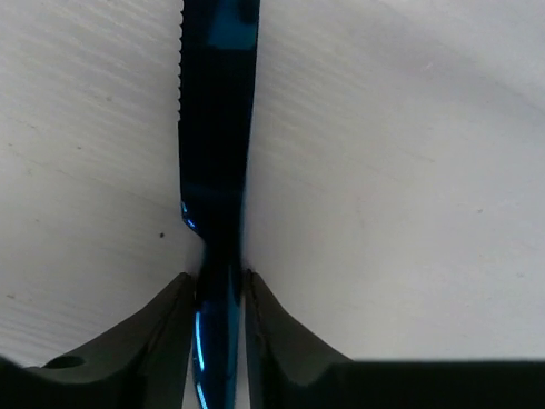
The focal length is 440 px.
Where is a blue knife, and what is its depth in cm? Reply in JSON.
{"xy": [218, 96], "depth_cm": 11.5}
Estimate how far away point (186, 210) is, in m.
0.133
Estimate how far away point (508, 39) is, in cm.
10.9
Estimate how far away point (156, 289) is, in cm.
15.0
